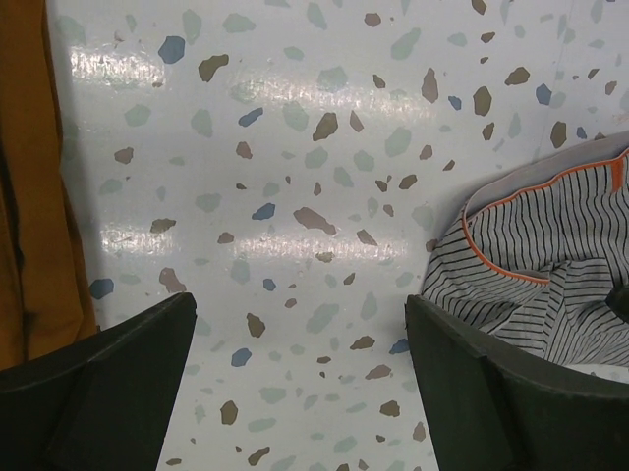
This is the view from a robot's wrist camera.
Measured at the fingertips, my distance to the fabric at (46, 311) is 5.9 in.
To line the gripper up with the striped cloth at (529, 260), it needs to move 6.9 in to the right.
From the lens, the striped cloth is about 12.0 in away.
